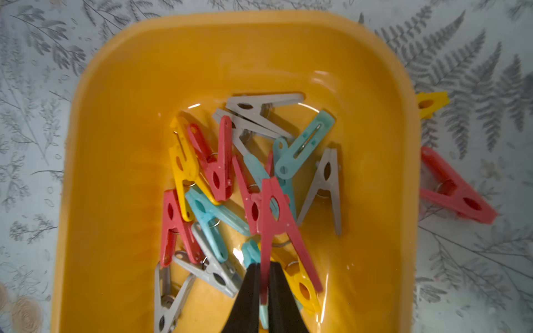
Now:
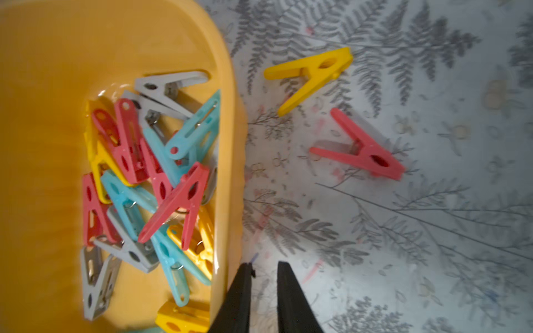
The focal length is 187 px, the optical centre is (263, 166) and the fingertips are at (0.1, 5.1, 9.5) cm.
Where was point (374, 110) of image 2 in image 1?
[460, 152]
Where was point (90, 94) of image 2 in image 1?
[175, 111]
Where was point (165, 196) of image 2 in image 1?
[257, 216]
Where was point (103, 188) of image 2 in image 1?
[187, 205]
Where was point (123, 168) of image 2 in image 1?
[213, 185]
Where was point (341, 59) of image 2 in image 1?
[439, 102]
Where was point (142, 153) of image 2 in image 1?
[234, 171]
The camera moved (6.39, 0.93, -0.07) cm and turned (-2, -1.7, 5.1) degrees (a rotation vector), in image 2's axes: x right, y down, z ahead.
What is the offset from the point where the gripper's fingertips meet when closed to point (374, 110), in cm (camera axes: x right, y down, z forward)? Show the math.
In image 1: (460, 152)
Lens distortion: small
Without the rotation = (460, 152) rotated by (2, 1.7, -5.1) degrees = (471, 126)
Disparity in x = 471 - 374 = 97 px
Pixels from centre = 471 - 263 = 208 px
Depth = (focal length * move right - pixels from centre * move ahead) / disparity = (187 * 6.39 - 208 * (-0.07)) / 97 = (1194.93 - (-14.56)) / 97 = 1209.49 / 97 = 12.5 cm
Right of the camera: about 7.4 cm
Down from the camera: about -3.5 cm
From the fingertips = (right, down, depth) - fingertips = (7.4, -3.5, 12.5) - (0.1, 5.1, 9.5) = (7.3, -8.6, 3.0) cm
Would closing now pinch that exact spot? no
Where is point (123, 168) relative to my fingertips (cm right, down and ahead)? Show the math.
In image 1: (213, 185)
Lens distortion: small
Without the rotation = (213, 185) rotated by (2, 1.7, -5.1) degrees = (221, 182)
Disparity in x = 221 - 123 = 98 px
Pixels from centre = 221 - 263 = -42 px
Depth = (focal length * move right - pixels from centre * move ahead) / disparity = (187 * 6.39 - (-42) * (-0.07)) / 98 = (1194.93 - 2.94) / 98 = 1191.99 / 98 = 12.2 cm
Right of the camera = (x - centre x) * depth / focal length = (123 - 263) * 12.2 / 187 = -9.1 cm
Down from the camera = (y - centre y) * depth / focal length = (168 - 166) * 12.2 / 187 = 0.1 cm
From the fingertips = (right, down, depth) - fingertips = (-9.1, 0.1, 12.2) - (0.1, 5.1, 9.5) = (-9.2, -5.0, 2.7) cm
Would closing now pinch that exact spot? no
